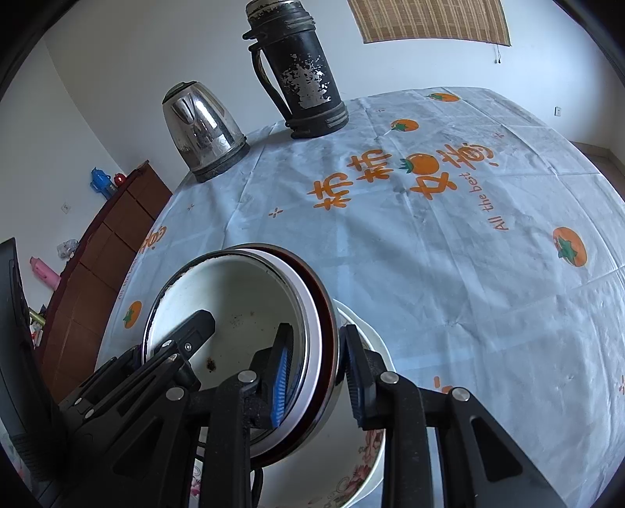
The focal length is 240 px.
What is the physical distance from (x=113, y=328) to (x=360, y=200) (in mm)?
467

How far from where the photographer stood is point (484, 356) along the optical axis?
0.14 m

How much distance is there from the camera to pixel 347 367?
3.72 inches

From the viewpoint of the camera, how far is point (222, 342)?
0.16m

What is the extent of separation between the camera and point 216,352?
0.15m

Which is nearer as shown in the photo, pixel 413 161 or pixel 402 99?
pixel 413 161

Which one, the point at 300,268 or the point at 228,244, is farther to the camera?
the point at 228,244

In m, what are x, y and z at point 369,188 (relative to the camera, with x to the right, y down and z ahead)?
(0.069, -0.101, 0.286)

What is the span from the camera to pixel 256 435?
0.260 feet

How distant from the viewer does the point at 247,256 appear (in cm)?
12.9

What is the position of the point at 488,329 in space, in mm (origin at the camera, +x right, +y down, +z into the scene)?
(137, 48, 148)

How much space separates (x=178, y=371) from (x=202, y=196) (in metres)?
0.46

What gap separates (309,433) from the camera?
81mm

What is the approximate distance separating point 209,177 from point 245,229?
0.28 meters

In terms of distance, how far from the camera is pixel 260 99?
1.41m

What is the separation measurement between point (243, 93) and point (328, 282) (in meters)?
1.81

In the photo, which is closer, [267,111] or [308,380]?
[308,380]
